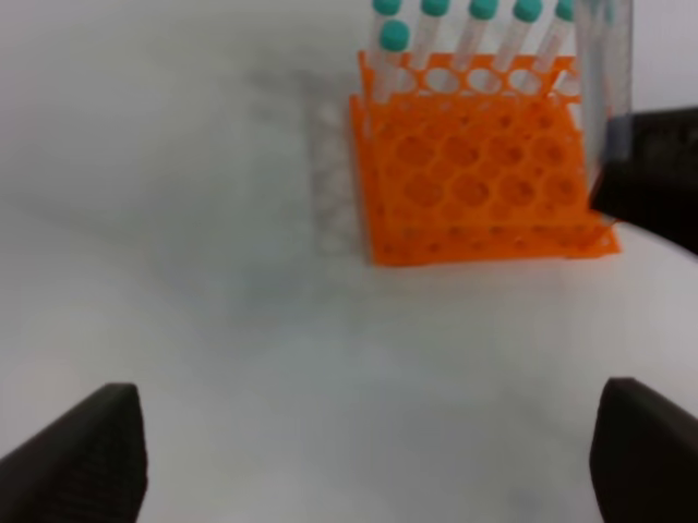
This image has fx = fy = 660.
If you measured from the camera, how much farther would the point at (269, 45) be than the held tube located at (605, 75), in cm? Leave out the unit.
39

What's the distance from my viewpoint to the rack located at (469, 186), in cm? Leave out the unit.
50

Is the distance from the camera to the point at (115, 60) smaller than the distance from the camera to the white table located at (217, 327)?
no

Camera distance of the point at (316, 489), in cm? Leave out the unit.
42

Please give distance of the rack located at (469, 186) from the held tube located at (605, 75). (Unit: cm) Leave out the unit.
27

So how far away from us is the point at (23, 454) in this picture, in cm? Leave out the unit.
9

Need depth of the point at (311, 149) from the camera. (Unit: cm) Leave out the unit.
55

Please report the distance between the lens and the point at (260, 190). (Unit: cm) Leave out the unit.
52

